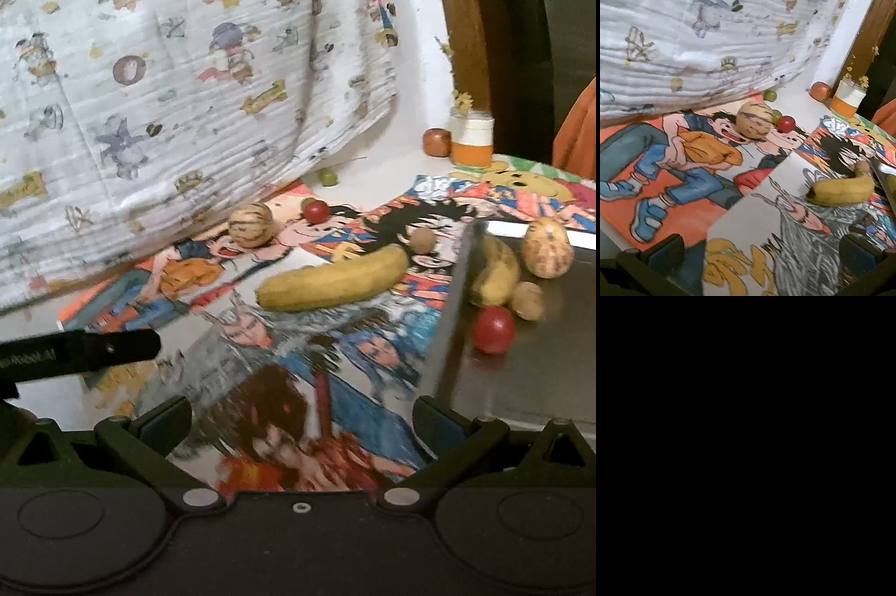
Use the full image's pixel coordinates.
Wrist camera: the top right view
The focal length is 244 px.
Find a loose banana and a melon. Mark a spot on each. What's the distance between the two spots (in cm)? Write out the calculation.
Loose banana: pixel (841, 191), depth: about 25.1 cm
Melon: pixel (754, 120), depth: about 30.5 cm
Offset across the image: about 12.8 cm
Depth offset = 30.5 - 25.1 = 5.4 cm
Total distance = sqrt(offset across the image^2 + depth offset^2) = sqrt(12.8^2 + 5.4^2) = 13.9 cm
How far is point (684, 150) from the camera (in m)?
0.24
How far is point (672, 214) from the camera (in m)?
0.17
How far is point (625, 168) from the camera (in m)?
0.19
